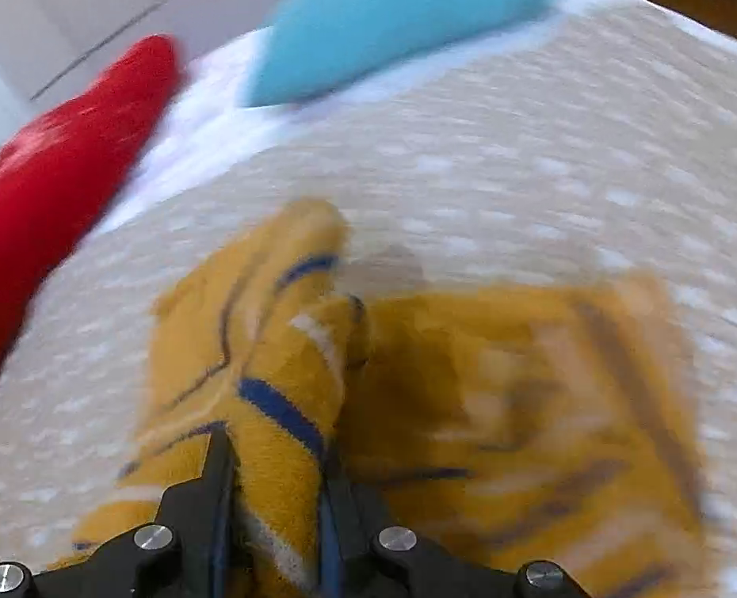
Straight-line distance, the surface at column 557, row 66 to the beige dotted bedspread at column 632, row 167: 17.5 cm.
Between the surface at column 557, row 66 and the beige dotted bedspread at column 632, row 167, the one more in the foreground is the beige dotted bedspread at column 632, row 167.
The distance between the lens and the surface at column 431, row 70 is 50.8 cm.
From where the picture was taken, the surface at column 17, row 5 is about 139.8 cm away.
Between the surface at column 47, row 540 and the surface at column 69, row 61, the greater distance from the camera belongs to the surface at column 69, row 61.
